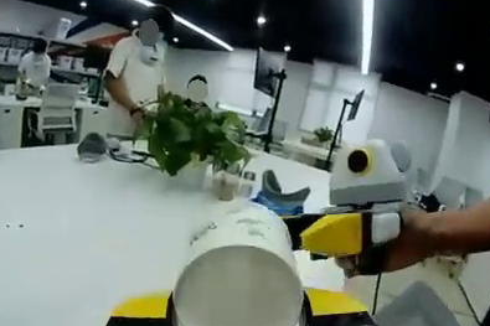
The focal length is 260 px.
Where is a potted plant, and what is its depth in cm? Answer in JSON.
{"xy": [187, 135], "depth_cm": 76.5}
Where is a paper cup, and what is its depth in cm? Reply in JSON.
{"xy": [237, 294], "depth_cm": 8.4}
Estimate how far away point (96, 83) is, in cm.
371.1
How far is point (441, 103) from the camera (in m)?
4.163
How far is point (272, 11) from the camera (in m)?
3.971
